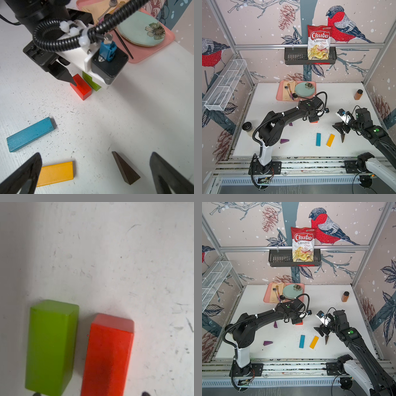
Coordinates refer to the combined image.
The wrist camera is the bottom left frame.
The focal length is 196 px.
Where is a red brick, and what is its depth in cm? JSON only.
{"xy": [106, 365], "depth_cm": 13.3}
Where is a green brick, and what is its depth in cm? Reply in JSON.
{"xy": [51, 348], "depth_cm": 14.1}
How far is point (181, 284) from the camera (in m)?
0.143
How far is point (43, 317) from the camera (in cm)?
13.9
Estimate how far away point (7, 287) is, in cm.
17.7
